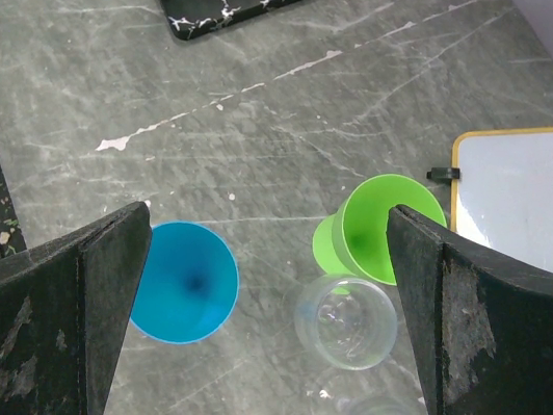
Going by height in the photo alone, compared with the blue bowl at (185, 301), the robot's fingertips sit higher.
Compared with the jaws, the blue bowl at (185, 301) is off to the left.
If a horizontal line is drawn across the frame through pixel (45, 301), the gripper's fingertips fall above it.
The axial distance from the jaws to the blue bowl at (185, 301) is 6.2 centimeters.
